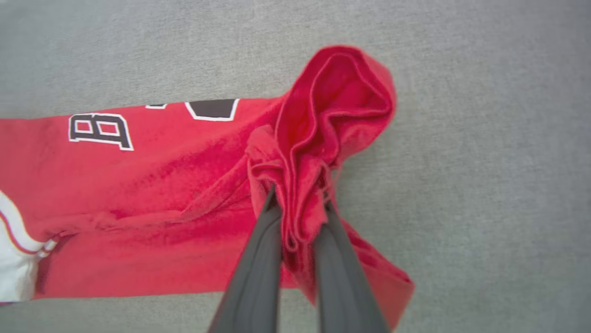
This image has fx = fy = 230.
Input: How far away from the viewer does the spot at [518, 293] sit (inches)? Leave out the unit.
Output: 4.9
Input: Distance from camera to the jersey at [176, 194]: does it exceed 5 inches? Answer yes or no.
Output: yes
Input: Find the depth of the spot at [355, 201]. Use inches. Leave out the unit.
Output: 5.7
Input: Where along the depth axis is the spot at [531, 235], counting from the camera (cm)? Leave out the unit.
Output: 12.6
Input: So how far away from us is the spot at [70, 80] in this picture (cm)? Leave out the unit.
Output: 21.2
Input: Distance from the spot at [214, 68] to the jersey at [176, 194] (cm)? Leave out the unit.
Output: 10.4
